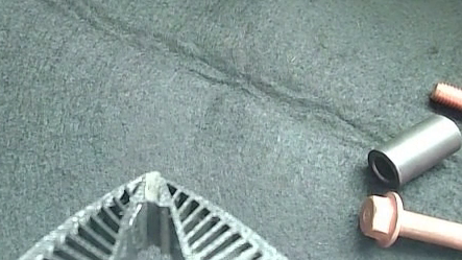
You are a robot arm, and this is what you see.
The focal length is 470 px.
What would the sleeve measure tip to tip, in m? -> Somewhere around 0.037 meters.
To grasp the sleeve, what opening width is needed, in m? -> It measures about 0.016 meters.
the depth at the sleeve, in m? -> 0.182 meters.
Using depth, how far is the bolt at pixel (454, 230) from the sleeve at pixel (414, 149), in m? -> 0.032 meters or so.
